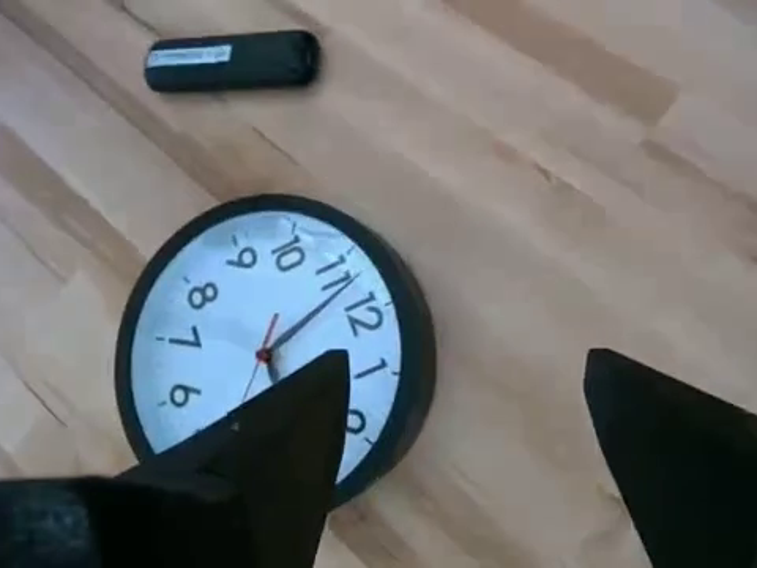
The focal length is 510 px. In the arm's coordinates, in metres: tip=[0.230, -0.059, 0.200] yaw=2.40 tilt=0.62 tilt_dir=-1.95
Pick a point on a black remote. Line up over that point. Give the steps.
Black remote: pixel (268, 60)
Going straight down, the gripper lands at: (527, 387)
Gap right in the image ≈ -0.170 m
Gap up in the image ≈ 0.229 m
Image right, in the arm's axes = (cos(yaw), sin(yaw)) = (cos(2.40), sin(2.40)) = (-0.737, 0.675)
Image up, in the arm's axes = (-sin(yaw), cos(yaw)) = (-0.675, -0.737)
Move = gap right × image right + gap up × image up = -0.170 × (-0.737, 0.675) + 0.229 × (-0.675, -0.737) = (-0.029, -0.284) m
New position = tip + move = (0.230, -0.059) + (-0.029, -0.284) = (0.201, -0.343) m
Length of the move = √((-0.029)² + (-0.284)²) = 0.285 m
Lined up before moving (within 0.02 m)? 0.285 ≥ 0.02, so no
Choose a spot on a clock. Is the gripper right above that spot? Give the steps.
Clock: pixel (276, 284)
Going straight down, the gripper lands at: (527, 387)
Gap right in the image ≈ -0.154 m
Gap up in the image ≈ 0.065 m
Image right, in the arm's axes = (cos(yaw), sin(yaw)) = (cos(2.40), sin(2.40)) = (-0.737, 0.675)
Image up, in the arm's axes = (-sin(yaw), cos(yaw)) = (-0.675, -0.737)
Move = gap right × image right + gap up × image up = -0.154 × (-0.737, 0.675) + 0.065 × (-0.675, -0.737) = (0.070, -0.152) m
New position = tip + move = (0.230, -0.059) + (0.070, -0.152) = (0.300, -0.211) m
Length of the move = √(0.070² + (-0.152)²) = 0.167 m
Lined up (within 0.02 m)? 0.167 ≥ 0.02, so no
